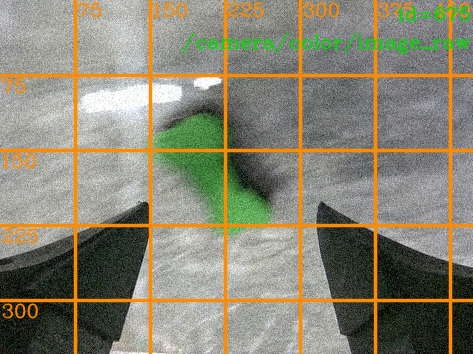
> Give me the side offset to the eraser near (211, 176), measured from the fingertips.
1.0 cm to the left, roughly.
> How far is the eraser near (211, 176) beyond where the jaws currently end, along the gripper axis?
0.7 cm more.
